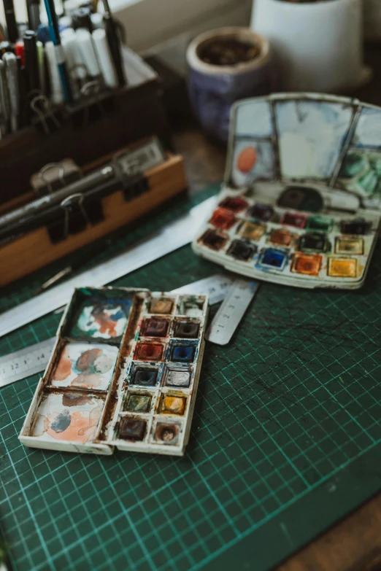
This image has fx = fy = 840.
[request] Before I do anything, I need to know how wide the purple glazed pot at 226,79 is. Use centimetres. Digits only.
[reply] 7.8
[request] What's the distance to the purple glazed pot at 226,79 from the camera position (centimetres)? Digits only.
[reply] 71.5
